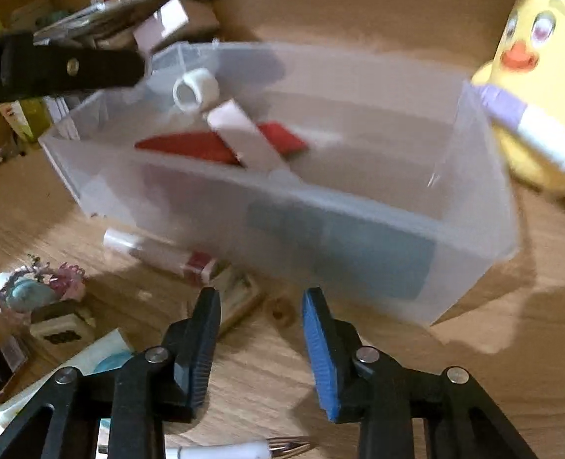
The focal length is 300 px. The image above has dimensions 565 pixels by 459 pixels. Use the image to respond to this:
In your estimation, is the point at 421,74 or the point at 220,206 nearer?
the point at 220,206

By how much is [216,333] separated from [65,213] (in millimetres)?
204

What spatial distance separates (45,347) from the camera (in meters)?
0.14

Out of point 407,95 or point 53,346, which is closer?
point 53,346

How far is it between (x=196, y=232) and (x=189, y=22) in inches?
9.23

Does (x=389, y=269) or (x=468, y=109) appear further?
(x=468, y=109)

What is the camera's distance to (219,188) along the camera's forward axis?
4.66 inches

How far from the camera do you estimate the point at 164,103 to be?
0.806 feet

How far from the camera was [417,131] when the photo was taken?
0.22 meters

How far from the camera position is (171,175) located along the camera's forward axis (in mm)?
123

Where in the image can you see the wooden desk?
[511, 389]

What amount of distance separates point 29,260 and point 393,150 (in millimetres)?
311

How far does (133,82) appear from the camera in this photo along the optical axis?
0.363 ft

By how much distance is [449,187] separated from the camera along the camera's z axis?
0.19 metres

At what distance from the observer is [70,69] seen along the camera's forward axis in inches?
3.11

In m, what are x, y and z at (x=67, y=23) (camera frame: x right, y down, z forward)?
(-0.234, -0.231, 0.217)

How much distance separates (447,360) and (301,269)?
9.1 cm

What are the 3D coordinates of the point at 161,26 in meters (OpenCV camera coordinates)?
(-0.123, -0.214, 0.250)

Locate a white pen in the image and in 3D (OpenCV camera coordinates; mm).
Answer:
[233, 454], at (-18, 93, 99)
